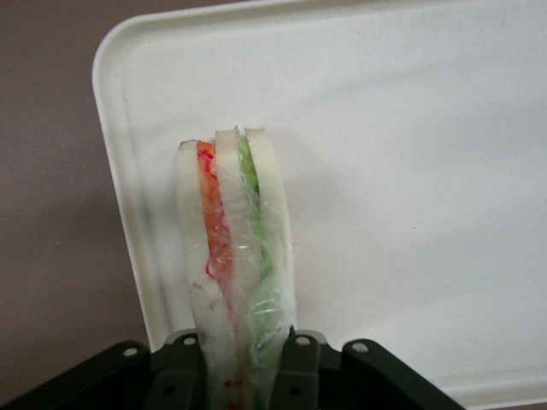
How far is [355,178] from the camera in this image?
0.203 m

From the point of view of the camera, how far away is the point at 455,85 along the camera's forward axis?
194 mm

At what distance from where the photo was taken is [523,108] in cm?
19.8

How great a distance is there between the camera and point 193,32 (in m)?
0.185

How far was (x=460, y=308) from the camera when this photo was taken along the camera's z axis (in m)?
0.221

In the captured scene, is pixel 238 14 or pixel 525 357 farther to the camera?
pixel 525 357

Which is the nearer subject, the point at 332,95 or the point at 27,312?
the point at 332,95

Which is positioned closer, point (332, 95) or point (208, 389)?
point (208, 389)

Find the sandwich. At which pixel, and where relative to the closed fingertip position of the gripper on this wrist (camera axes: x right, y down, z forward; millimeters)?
[232,257], offset (-4, -34, -38)

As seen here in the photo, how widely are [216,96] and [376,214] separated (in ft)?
0.395

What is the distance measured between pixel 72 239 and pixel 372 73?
0.688ft

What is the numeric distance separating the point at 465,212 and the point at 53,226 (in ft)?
0.852

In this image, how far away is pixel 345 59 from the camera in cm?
19.0

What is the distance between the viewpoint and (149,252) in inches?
8.17

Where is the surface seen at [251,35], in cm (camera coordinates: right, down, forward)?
(-1.4, -9.8, 18.6)

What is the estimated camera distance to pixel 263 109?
0.194 metres

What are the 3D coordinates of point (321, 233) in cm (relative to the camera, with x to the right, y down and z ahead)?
(2.9, 1.5, 20.8)

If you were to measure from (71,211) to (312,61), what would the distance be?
0.565 ft
